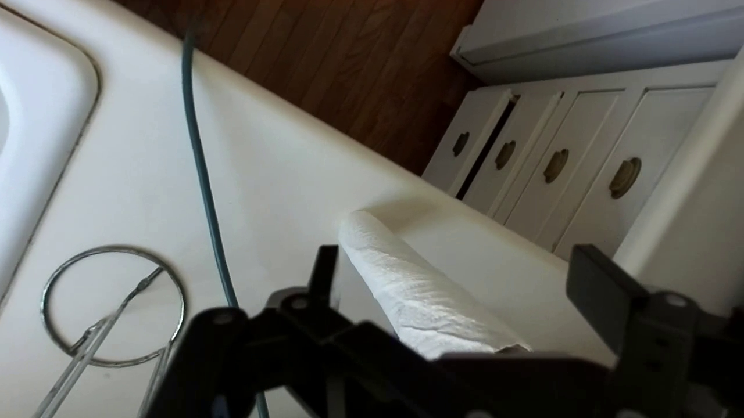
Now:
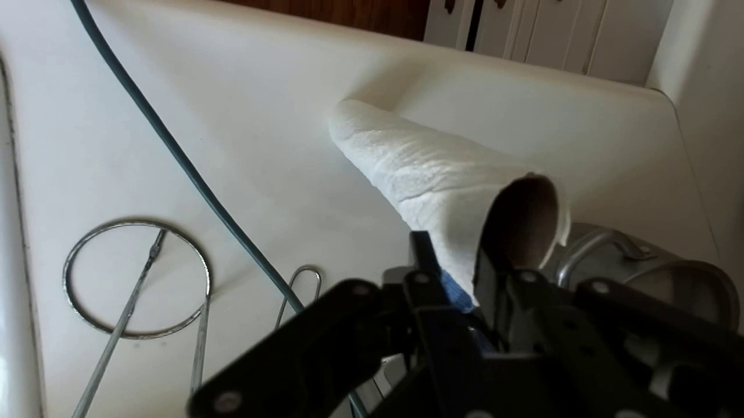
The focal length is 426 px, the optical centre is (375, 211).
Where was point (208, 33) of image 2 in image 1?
[274, 125]
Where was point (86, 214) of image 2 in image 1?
[101, 232]
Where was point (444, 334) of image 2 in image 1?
on the gripper
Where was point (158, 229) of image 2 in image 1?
[157, 265]
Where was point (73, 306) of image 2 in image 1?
[42, 311]
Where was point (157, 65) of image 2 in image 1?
[223, 135]
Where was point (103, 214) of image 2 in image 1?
[116, 237]
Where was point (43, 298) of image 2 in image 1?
[19, 294]
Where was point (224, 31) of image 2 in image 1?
[287, 127]
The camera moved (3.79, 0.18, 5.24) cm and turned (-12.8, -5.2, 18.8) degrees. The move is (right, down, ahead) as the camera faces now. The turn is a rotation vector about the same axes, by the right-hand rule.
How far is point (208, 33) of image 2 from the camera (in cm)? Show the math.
Same point in image 1: (274, 125)
Lens distortion: small
With the camera's turn undone = (274, 125) rotated by (12.8, 5.2, -18.8) degrees = (269, 58)
Disparity in x = 269 - 208 = 61 px
Pixels from centre = 269 - 375 = -106 px
Depth = (focal length × move right - pixels from centre × move ahead) / disparity = (426 × 3.79 - (-106) × 5.24) / 61 = (1614.54 - (-555.44)) / 61 = 2169.98 / 61 = 35.6 cm
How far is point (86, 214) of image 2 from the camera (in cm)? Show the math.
Same point in image 1: (101, 232)
Lens distortion: small
With the camera's turn undone = (101, 232) rotated by (12.8, 5.2, -18.8) degrees = (159, 216)
Disparity in x = 159 - 86 = 73 px
Pixels from centre = 159 - 375 = -216 px
Depth = (focal length × move right - pixels from centre × move ahead) / disparity = (426 × 3.79 - (-216) × 5.24) / 73 = (1614.54 - (-1131.84)) / 73 = 2746.38 / 73 = 37.6 cm
